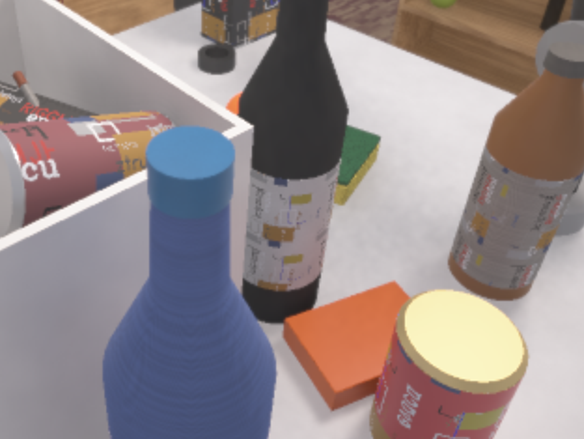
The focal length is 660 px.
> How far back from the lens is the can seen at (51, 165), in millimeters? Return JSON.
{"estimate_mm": 325}
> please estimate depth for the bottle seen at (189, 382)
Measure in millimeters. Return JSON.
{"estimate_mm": 257}
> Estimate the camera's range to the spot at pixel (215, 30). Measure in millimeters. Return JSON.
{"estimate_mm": 893}
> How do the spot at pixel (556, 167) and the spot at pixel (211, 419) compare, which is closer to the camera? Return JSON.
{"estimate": "spot at pixel (211, 419)"}
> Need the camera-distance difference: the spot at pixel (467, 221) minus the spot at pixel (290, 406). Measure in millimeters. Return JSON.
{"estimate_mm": 81}
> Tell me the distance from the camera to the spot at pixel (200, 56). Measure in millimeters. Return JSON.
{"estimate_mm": 836}
